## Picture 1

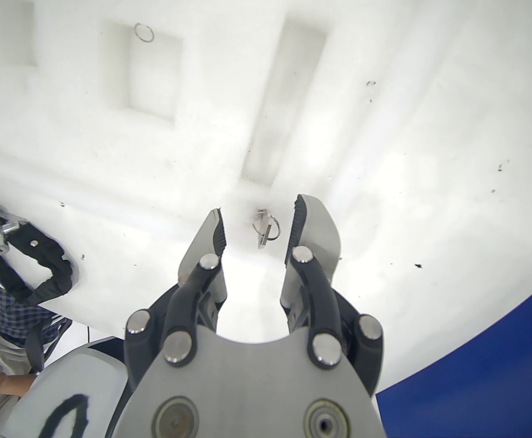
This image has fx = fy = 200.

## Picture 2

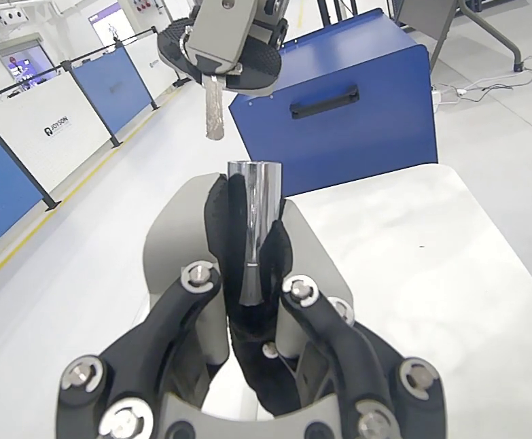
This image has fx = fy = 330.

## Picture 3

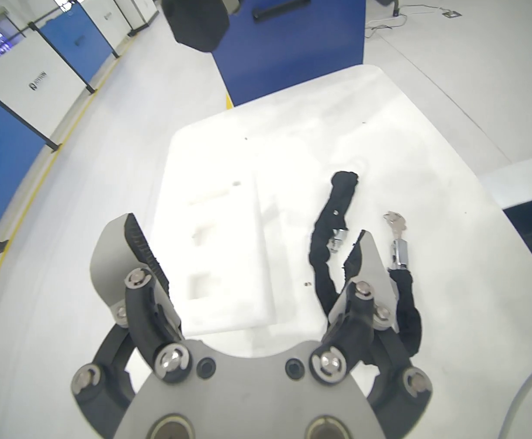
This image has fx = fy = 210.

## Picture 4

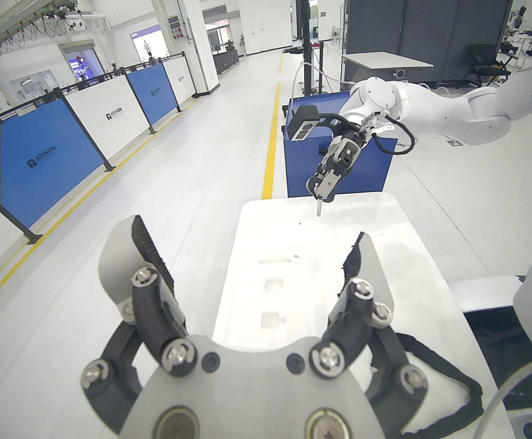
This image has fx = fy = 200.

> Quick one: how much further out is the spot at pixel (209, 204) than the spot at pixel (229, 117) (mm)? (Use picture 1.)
37mm
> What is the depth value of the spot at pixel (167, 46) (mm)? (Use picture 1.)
114mm
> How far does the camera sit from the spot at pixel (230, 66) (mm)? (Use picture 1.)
116mm
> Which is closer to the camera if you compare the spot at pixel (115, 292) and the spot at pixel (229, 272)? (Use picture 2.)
the spot at pixel (229, 272)
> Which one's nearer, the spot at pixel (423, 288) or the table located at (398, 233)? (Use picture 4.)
the spot at pixel (423, 288)
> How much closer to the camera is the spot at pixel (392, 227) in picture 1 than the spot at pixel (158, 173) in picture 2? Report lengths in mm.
2719mm
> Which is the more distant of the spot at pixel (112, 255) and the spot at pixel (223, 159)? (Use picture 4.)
the spot at pixel (223, 159)
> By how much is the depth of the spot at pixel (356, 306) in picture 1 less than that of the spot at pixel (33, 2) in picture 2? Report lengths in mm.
5012mm
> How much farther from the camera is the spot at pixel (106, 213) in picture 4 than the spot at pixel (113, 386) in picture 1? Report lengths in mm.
1777mm
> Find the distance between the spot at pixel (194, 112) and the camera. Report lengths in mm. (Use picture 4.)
4530mm
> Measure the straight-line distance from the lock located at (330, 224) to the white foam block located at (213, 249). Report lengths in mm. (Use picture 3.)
194mm
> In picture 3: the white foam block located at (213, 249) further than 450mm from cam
no
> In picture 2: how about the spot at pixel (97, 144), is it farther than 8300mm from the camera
no
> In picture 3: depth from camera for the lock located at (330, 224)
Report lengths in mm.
325mm
